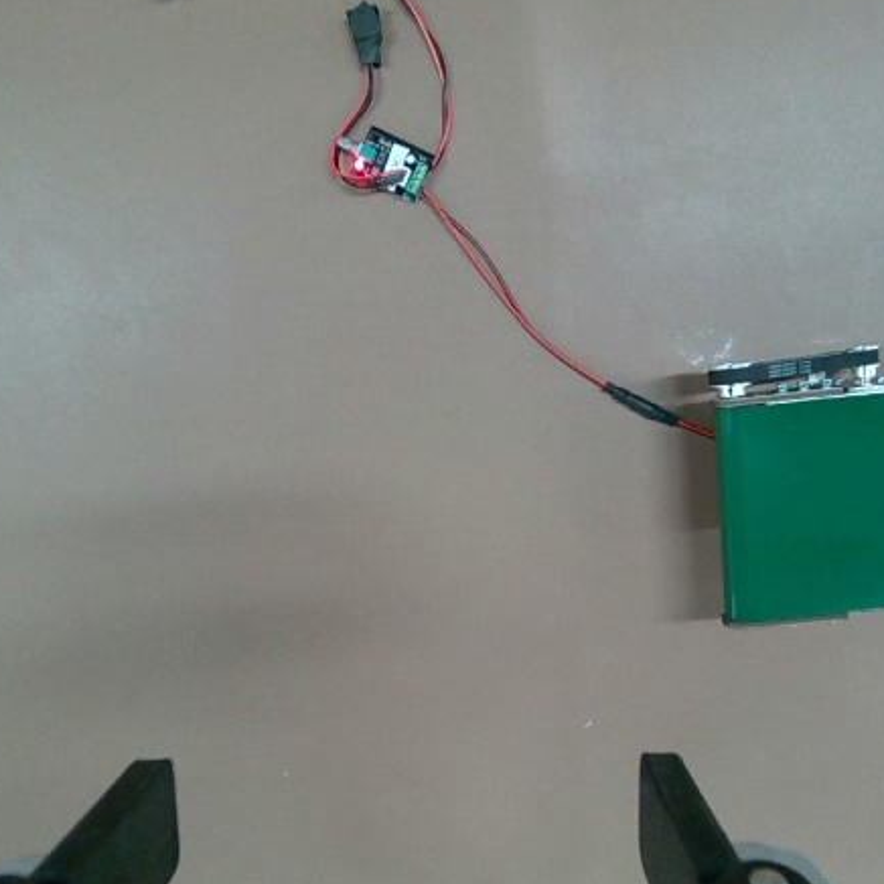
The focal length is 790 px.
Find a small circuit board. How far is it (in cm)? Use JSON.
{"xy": [386, 155], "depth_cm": 54.0}
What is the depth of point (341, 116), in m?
0.544
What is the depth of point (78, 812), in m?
0.651
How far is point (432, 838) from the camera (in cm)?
64.9
